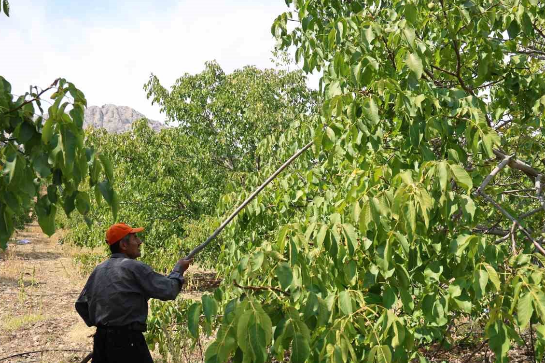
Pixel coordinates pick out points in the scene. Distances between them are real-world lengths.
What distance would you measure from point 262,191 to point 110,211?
5773 mm

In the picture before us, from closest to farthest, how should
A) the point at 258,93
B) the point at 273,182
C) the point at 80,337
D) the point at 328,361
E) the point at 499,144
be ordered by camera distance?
1. the point at 328,361
2. the point at 499,144
3. the point at 273,182
4. the point at 80,337
5. the point at 258,93

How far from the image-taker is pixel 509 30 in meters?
2.85

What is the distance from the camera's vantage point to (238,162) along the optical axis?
1044cm

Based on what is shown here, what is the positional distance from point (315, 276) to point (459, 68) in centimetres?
160

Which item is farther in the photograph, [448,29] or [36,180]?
[448,29]

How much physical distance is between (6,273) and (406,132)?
37.8 ft

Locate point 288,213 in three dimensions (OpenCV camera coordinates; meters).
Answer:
(0.12, 0.23, 3.48)

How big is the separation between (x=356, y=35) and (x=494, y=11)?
841mm

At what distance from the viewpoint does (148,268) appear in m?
3.25

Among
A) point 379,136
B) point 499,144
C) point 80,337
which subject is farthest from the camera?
point 80,337

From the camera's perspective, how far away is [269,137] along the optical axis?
434cm

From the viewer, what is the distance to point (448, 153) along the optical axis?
7.70ft

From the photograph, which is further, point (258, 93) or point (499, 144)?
point (258, 93)

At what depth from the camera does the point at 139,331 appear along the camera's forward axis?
3.30 metres

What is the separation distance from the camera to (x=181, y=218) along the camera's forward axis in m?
9.60

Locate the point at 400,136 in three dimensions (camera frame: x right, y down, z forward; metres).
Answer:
(0.76, -0.26, 2.86)

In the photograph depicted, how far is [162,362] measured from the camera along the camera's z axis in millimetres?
5428

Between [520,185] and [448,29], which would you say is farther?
[520,185]

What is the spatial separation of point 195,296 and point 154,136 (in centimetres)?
344

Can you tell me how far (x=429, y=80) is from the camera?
3031 millimetres

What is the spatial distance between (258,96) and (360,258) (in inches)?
342

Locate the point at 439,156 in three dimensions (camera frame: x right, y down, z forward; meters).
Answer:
(0.98, -0.15, 2.83)
